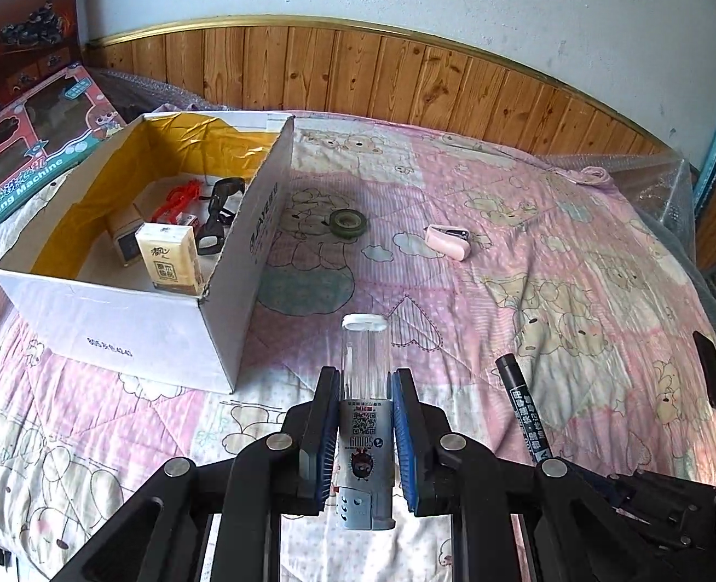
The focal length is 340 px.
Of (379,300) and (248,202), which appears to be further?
(379,300)

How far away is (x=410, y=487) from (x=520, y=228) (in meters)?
0.498

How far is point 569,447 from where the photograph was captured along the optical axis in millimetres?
258

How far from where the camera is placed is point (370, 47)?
1.764 ft

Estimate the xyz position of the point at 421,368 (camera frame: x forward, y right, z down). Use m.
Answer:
(0.303, 0.059, 0.072)

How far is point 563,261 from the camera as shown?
456mm

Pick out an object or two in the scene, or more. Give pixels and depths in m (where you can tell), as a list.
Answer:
- quilt [557, 270]: 0.441 m
- tissue pack [171, 259]: 0.276 m
- clear lighter [364, 412]
- open cardboard box [240, 270]: 0.245 m
- pink nail clipper [449, 241]: 0.406 m

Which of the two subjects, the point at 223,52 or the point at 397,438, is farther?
the point at 223,52

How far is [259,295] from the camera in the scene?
33.2 centimetres

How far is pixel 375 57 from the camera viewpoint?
21.86 inches

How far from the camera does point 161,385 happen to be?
9.84 inches

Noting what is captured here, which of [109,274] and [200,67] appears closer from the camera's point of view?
[109,274]

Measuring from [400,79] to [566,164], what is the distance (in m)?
0.481

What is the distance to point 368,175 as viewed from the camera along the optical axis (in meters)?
0.522

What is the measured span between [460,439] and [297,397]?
0.210 metres

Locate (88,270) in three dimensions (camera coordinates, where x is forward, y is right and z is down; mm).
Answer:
(299, -314, -24)

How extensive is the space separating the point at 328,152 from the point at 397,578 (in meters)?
0.597

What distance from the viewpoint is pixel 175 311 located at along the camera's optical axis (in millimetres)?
175
